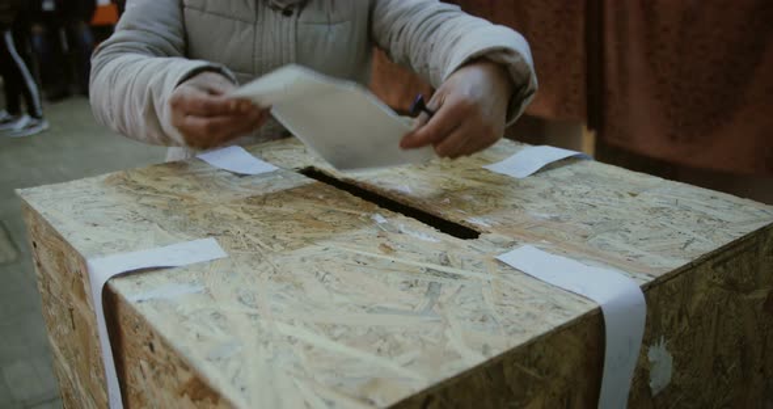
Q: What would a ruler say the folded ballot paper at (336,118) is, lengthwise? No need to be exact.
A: 187 millimetres
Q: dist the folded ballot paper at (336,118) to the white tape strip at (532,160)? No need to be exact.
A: 278 millimetres
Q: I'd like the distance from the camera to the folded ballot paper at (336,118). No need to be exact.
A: 905 millimetres
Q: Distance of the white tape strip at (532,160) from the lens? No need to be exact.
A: 1070 millimetres
